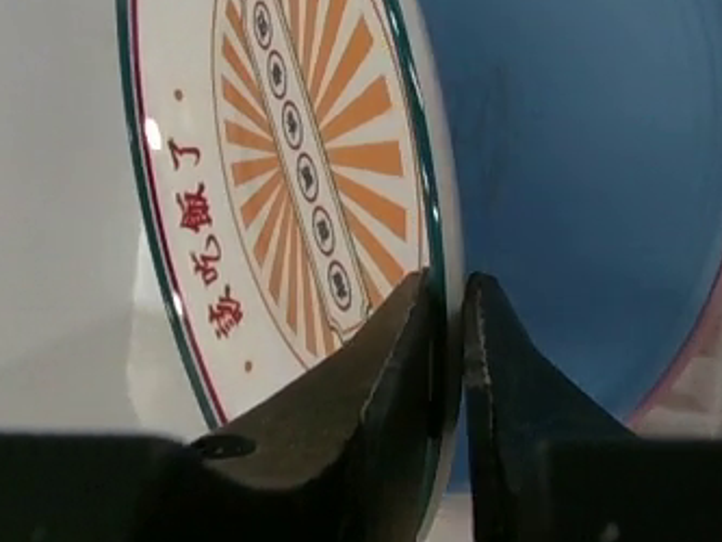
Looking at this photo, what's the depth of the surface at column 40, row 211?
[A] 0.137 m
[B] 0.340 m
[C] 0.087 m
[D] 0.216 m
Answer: B
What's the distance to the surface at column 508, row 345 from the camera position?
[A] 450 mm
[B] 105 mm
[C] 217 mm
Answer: B
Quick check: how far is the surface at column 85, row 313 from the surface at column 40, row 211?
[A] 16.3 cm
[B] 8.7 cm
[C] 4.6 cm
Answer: C
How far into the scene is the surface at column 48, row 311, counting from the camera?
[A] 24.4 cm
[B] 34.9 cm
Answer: B
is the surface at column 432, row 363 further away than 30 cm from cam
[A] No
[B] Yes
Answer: A
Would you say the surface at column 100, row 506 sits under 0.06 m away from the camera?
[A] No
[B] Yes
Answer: B
